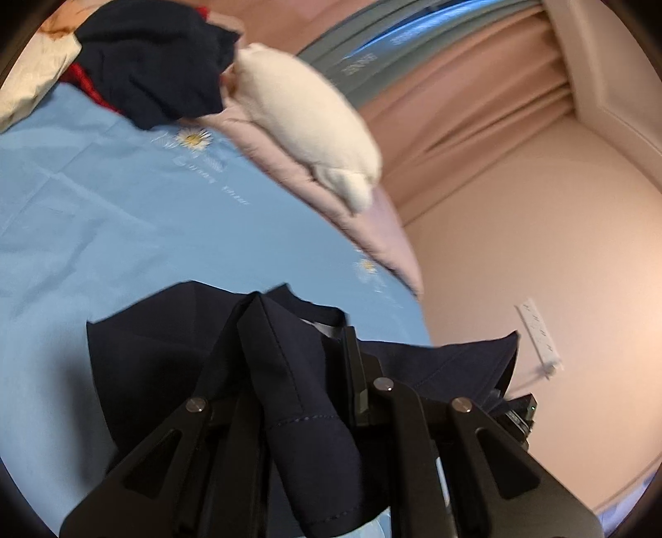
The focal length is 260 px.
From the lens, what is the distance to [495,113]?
40.77 inches

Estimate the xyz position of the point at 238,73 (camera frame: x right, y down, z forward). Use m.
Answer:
(-0.187, -0.415, 0.386)

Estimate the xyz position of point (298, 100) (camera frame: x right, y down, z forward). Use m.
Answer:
(-0.065, -0.366, 0.452)

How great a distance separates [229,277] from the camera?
1.074ft

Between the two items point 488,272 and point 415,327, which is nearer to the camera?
point 415,327

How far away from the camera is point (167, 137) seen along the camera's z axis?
332 millimetres

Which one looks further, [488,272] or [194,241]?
[488,272]

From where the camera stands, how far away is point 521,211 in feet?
3.695

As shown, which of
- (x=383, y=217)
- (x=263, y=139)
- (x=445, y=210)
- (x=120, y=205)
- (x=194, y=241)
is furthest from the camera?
(x=445, y=210)

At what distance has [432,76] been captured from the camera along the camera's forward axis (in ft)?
2.954

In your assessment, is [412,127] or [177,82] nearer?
[177,82]

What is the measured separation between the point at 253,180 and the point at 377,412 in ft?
1.638

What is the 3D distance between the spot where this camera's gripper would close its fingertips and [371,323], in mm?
476

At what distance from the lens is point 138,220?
0.806ft

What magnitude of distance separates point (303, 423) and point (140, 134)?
45.6 cm

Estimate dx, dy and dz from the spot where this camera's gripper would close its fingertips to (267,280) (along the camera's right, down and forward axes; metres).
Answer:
(-0.094, -0.027, 0.254)

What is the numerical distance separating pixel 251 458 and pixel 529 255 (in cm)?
143.8

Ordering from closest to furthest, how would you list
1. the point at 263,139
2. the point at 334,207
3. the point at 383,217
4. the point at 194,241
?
1. the point at 194,241
2. the point at 263,139
3. the point at 334,207
4. the point at 383,217

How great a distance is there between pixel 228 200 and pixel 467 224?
4.487ft

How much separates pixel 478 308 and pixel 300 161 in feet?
3.591

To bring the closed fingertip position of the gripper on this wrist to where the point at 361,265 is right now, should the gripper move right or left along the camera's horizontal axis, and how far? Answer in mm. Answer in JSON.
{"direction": "right", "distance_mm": 86}

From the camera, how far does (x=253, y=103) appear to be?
16.83 inches

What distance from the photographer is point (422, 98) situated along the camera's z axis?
39.58 inches

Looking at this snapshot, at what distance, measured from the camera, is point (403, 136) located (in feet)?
3.869

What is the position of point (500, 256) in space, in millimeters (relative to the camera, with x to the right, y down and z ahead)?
(900, -100, 1147)

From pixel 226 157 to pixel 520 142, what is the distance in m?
1.749

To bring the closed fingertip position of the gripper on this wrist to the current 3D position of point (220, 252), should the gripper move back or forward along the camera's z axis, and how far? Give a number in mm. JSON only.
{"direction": "forward", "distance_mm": 205}
